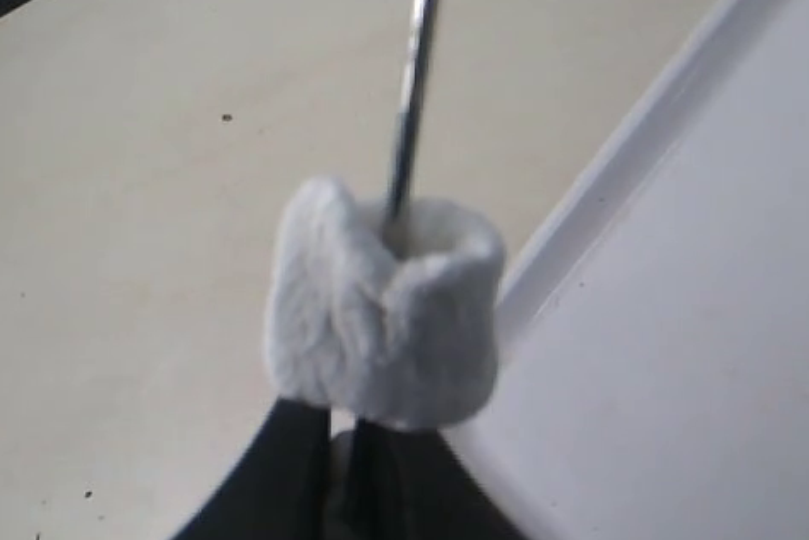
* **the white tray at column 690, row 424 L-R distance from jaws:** Right by 0.107 m
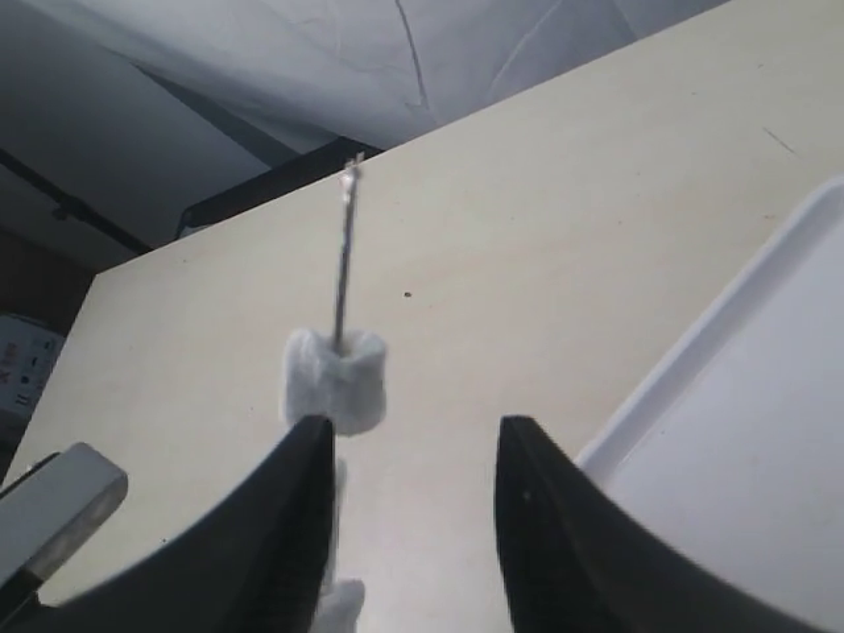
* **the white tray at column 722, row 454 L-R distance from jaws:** Right by 0.149 m
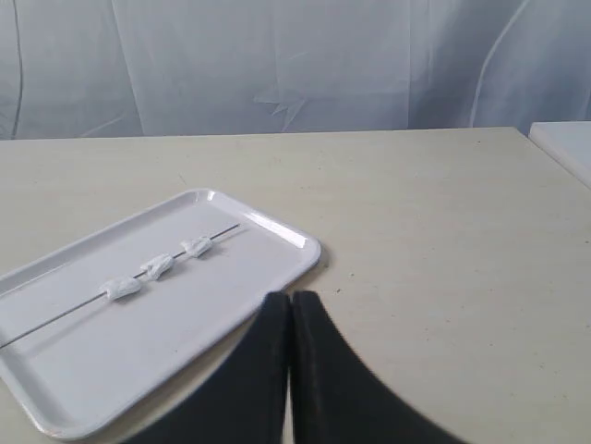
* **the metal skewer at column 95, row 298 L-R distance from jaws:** Left by 0.164 m
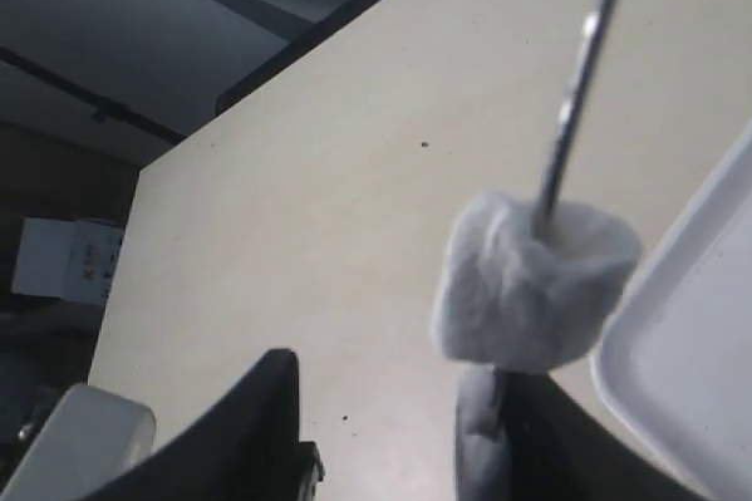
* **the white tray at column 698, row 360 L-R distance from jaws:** Right by 0.134 m
